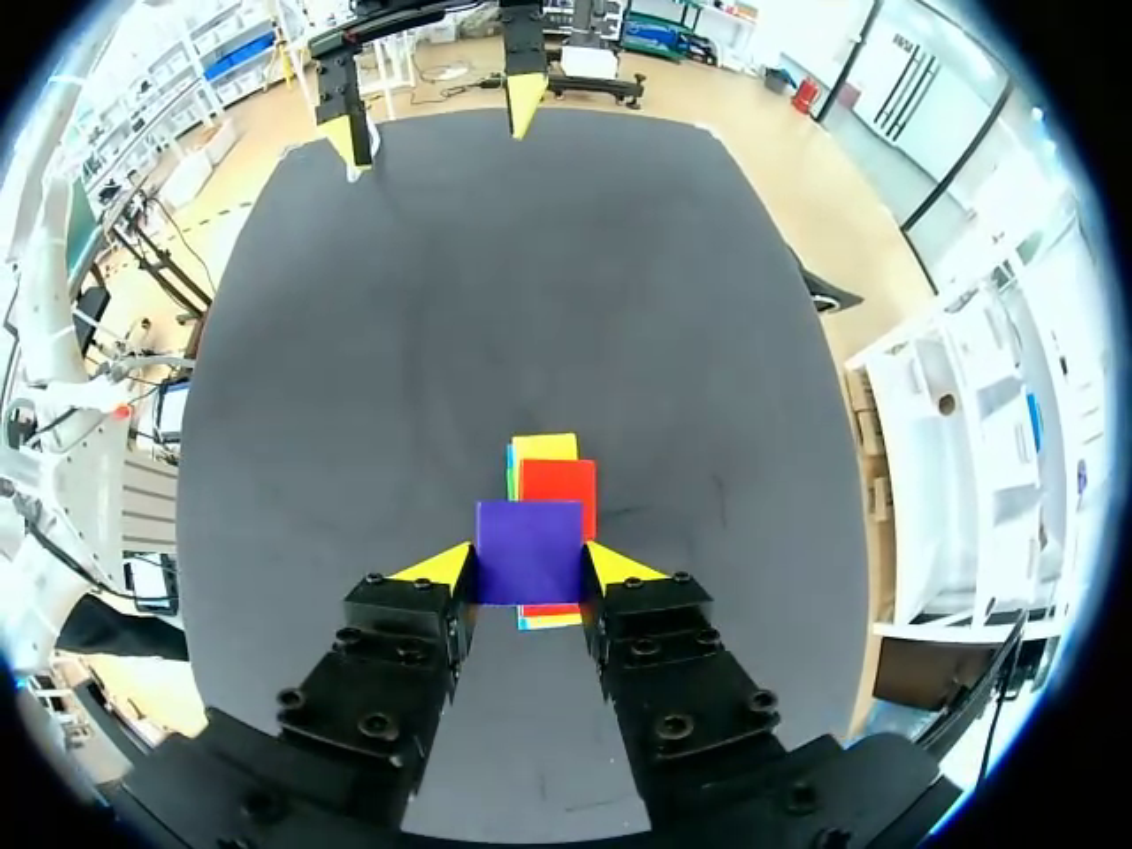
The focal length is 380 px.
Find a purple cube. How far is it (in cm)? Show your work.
Location: (527, 540)
Edge pixels: (476, 552), (581, 552)
Apparent size = 581 - 476 = 105 px
Actual size ≈ 3.5 cm
Depth = focal length · actual size / apparent size = 380 · 3.5 / 105 = 12.7 cm
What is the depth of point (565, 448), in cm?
17.1
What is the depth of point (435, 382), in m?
0.274
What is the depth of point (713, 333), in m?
0.301
